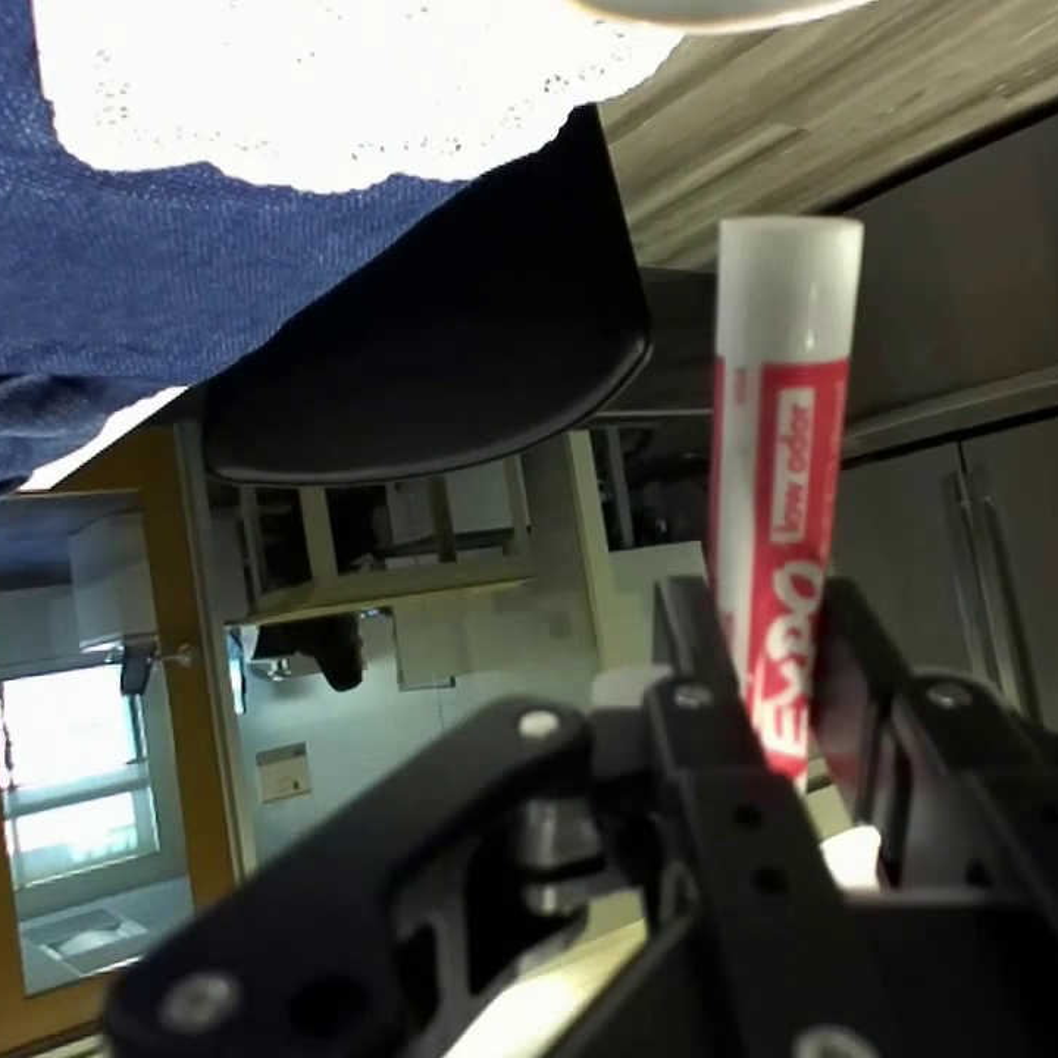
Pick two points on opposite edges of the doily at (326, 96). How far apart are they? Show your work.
Physical size ≈ 23.4 cm
Opposite edges: (46, 96), (612, 96)
Size in the image = 612 - 46 = 566 px
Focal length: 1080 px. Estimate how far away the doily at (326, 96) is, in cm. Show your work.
Distance from the camera = focal length · physical size / size in the image = 1080 · 23.4 / 566 = 44.7 cm
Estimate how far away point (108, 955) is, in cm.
417.8
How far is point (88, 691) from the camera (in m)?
4.549
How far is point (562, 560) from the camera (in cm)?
559.0
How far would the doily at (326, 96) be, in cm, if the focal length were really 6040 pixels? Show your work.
Distance from the camera = focal length · physical size / size in the image = 6040 · 23.4 / 566 = 249.7 cm
